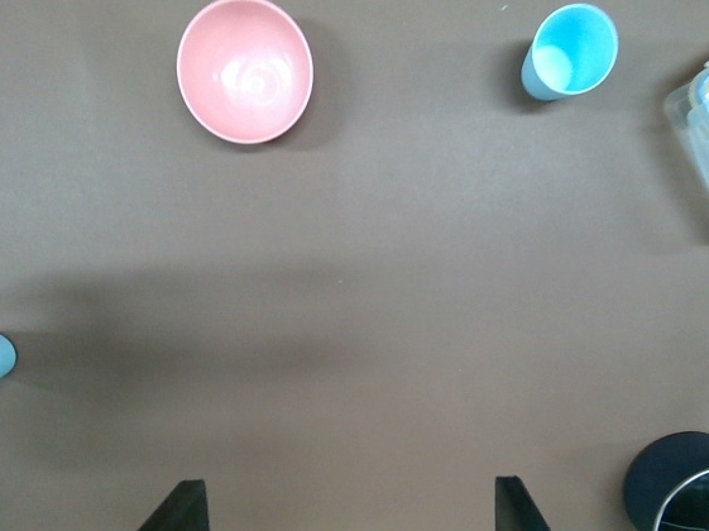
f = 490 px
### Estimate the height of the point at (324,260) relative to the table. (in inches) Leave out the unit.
0.0

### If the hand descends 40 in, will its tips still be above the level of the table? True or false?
false

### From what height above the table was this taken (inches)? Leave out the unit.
22.1

